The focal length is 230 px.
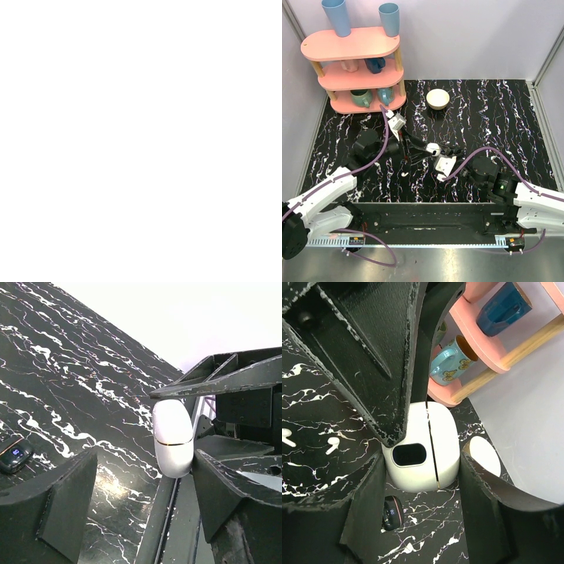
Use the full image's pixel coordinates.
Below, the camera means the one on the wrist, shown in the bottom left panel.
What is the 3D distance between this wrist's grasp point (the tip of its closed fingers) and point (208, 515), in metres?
0.056

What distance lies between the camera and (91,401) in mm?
479

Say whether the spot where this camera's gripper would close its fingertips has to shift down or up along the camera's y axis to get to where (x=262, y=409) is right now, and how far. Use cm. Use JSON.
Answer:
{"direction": "up", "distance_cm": 3.1}

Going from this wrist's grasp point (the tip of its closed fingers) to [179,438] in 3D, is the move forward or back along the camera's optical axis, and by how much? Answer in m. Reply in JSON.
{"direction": "back", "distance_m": 0.023}

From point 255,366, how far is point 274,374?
13 mm

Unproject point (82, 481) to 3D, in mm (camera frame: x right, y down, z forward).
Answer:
(-30, 29, 117)

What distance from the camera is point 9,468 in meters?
0.324

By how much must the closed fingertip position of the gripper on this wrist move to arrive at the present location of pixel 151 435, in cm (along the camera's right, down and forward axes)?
(2.1, 0.6, 35.7)

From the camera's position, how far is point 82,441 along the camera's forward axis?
419mm

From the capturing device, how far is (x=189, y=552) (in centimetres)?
39.0

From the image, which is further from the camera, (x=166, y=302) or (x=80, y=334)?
(x=166, y=302)

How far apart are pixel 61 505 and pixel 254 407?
0.159m

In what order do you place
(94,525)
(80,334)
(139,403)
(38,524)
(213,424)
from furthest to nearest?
(80,334) → (139,403) → (213,424) → (94,525) → (38,524)

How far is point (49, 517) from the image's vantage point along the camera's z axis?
78mm

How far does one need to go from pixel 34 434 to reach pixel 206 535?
0.345 m

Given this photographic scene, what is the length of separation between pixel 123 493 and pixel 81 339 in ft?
1.293

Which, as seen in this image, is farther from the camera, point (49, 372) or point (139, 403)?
point (139, 403)

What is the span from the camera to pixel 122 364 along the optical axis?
1.959 feet

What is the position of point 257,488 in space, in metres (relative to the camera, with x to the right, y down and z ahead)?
(0.044, 0.024, 0.084)

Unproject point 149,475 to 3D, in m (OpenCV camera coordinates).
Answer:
(0.016, 0.102, 0.445)

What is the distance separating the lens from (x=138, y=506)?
39.8 cm

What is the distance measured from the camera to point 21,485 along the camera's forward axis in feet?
0.288

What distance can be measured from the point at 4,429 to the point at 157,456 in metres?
0.322

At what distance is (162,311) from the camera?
678mm

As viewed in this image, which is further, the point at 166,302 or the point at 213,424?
the point at 166,302

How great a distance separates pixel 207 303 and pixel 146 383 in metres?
0.287

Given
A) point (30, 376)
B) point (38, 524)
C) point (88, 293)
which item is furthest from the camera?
point (88, 293)
